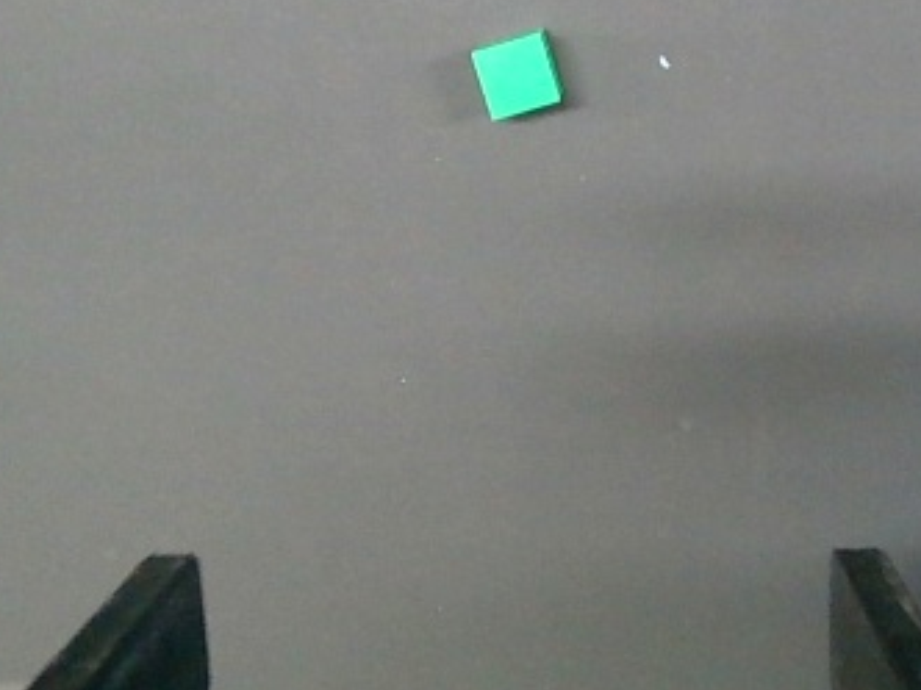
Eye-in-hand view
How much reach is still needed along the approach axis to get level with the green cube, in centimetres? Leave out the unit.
37.9
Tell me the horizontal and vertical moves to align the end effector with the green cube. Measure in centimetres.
2.7 left and 10.3 up
